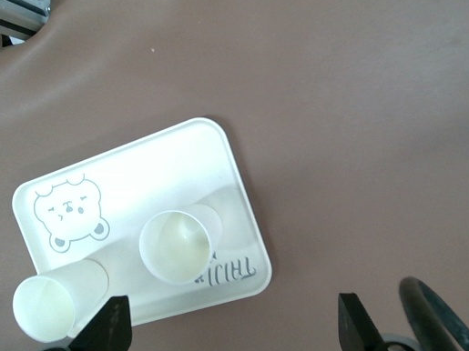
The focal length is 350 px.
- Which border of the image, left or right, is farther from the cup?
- right
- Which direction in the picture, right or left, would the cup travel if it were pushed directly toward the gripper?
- right
